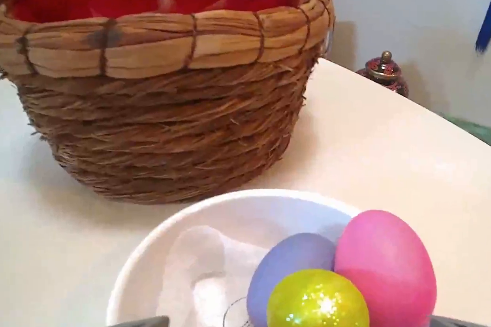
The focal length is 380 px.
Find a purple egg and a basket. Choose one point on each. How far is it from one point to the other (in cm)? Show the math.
Purple egg: pixel (305, 250), depth ≈ 17.5 cm
Basket: pixel (154, 106), depth ≈ 20.6 cm
Difference in the image plane ≈ 11.2 cm
Depth difference = 20.6 - 17.5 = 3.1 cm
Distance = sqrt(difference in the image plane^2 + depth difference^2) = sqrt(11.2^2 + 3.1^2) = 11.6 cm
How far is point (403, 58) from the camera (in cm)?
142.0
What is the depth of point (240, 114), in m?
0.23
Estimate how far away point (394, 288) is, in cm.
14.2
